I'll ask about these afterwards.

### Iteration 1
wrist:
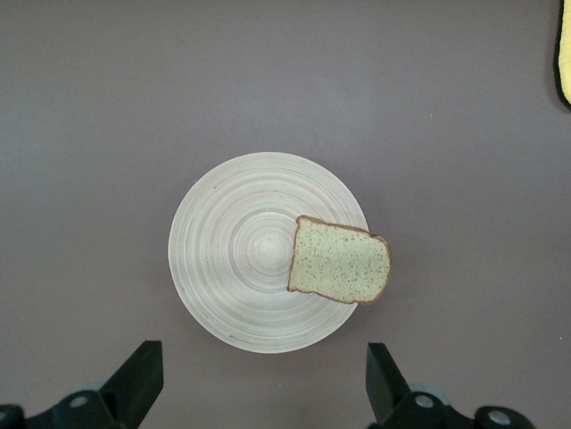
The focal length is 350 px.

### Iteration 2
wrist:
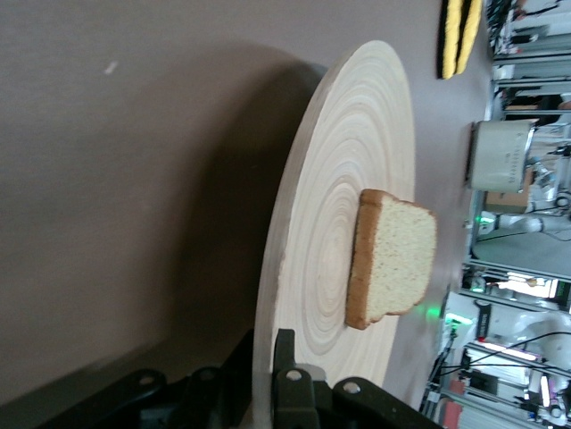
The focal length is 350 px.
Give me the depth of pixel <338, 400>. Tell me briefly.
From the lens, pixel <338, 400> is about 10.7 centimeters away.
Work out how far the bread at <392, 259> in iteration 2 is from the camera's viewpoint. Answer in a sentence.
The bread at <392, 259> in iteration 2 sits 28.1 centimeters from the camera.
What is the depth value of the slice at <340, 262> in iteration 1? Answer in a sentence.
The estimated depth of the slice at <340, 262> in iteration 1 from the camera is 49.6 centimeters.
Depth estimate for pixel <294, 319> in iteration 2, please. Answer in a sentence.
The distance from the camera to pixel <294, 319> in iteration 2 is 19.4 centimeters.
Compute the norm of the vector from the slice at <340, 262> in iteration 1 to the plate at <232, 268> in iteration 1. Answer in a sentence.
Going straight from the slice at <340, 262> in iteration 1 to the plate at <232, 268> in iteration 1 covers 16.8 centimeters.
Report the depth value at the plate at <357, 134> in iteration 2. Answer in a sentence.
The plate at <357, 134> in iteration 2 has a depth from the camera of 22.5 centimeters.
